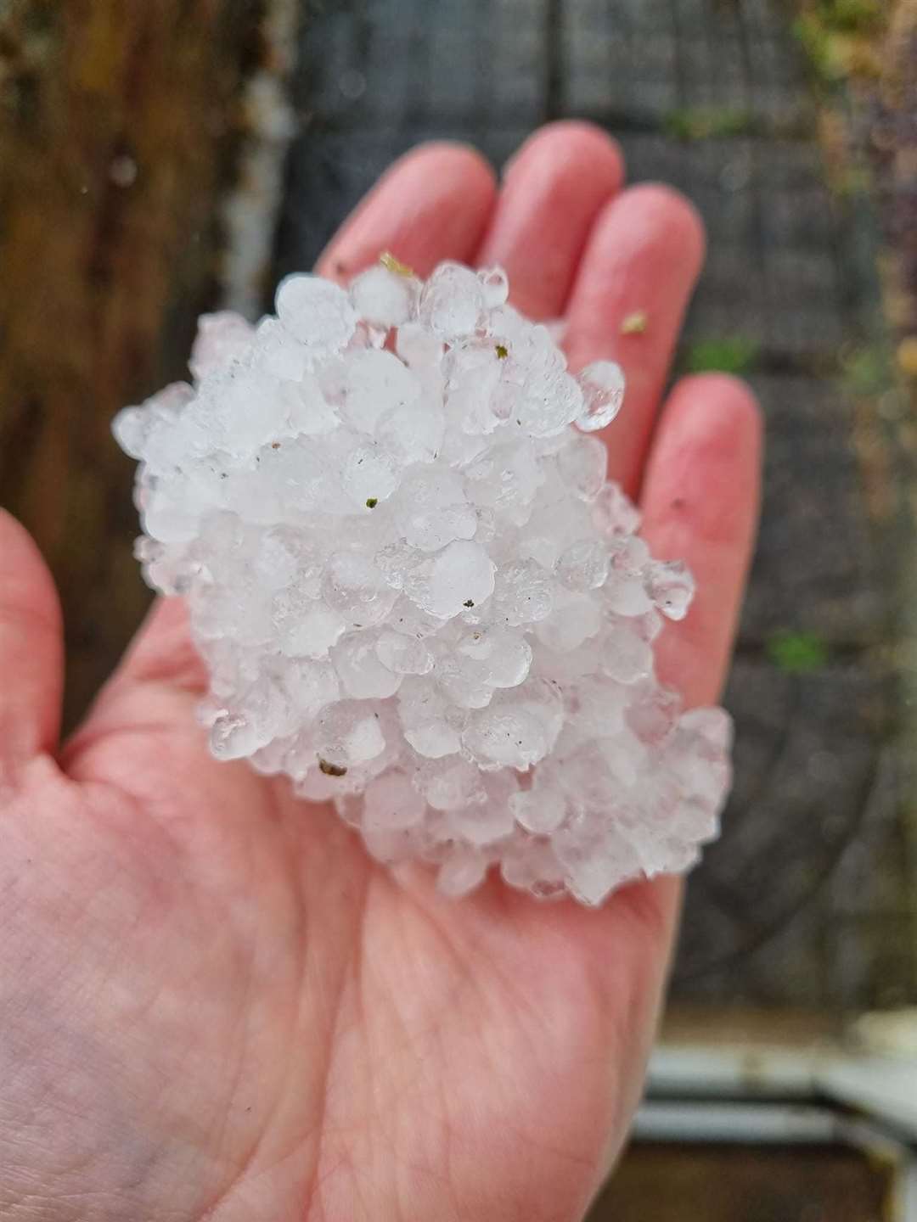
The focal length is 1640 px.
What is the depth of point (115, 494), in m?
0.296
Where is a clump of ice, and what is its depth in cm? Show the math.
Position in the image: (428, 585)
Edges: (238, 316), (633, 874)
Apparent span = √((633 - 238)² + (874 - 316)²) = 684 px
Actual span ≈ 8.8 cm
Distance from the camera = focal length · actual span / apparent span = 1640 · 8.8 / 684 = 21.1 cm
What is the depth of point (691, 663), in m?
0.247
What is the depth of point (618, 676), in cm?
21.4
